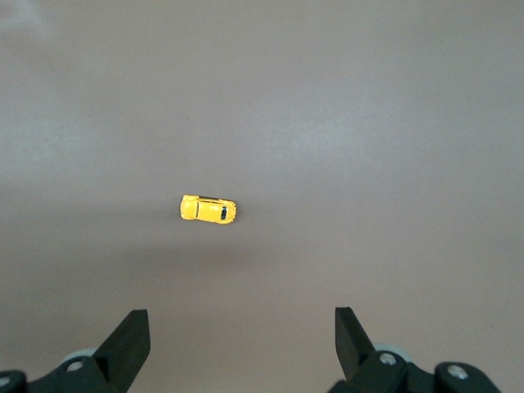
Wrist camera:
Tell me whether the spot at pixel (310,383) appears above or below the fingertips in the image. Below.
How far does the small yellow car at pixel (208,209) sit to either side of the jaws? 87mm to the left.
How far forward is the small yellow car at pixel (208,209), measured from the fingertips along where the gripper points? 418mm.
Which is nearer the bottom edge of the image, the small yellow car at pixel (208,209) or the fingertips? The fingertips.
